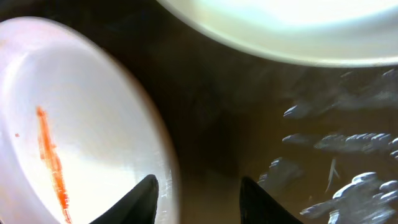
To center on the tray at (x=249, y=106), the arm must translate right.
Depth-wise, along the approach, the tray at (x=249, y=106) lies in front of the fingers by 2 cm.
